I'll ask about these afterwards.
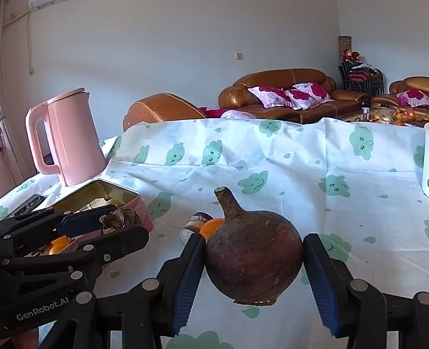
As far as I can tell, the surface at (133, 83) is 91.5in from the camera.
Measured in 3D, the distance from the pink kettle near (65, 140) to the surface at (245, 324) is 20.9in.
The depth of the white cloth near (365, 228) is 8.4in.
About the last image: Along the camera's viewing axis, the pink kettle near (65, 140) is 18.7in out.
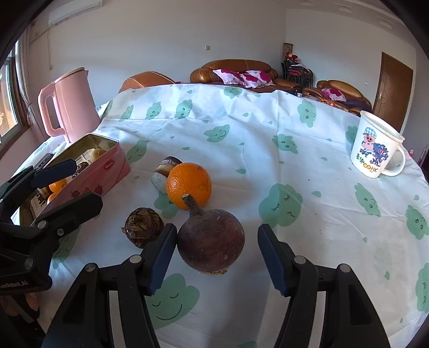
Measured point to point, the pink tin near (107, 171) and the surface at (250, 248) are 7.7in apart.
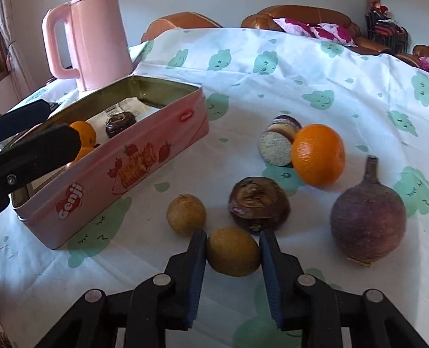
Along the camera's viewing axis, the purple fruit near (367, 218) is 3.8in out.
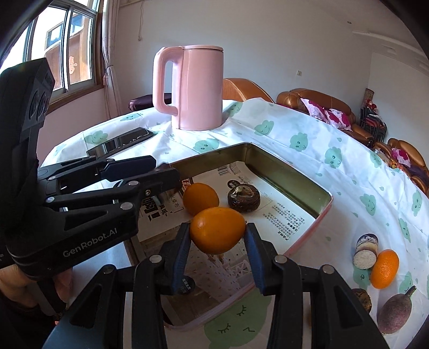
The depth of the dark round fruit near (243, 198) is 7.1in.
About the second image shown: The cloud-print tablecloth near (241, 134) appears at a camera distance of 10.8in.
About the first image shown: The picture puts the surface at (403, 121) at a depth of 57.9in.
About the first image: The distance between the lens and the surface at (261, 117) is 83.8in.
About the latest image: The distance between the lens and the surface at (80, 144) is 11.4in.
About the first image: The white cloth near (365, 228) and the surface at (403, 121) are 76.9in apart.
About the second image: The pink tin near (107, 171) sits 7.2in from the camera.
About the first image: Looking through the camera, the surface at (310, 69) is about 125.2in away.
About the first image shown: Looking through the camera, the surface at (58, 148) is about 18.6in away.
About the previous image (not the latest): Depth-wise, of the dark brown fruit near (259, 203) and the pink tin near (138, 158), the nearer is the dark brown fruit.
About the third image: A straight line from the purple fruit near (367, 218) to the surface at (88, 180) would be 7.1in long.
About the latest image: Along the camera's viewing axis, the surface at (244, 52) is 70.4in out.
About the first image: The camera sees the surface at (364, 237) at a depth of 7.9in.
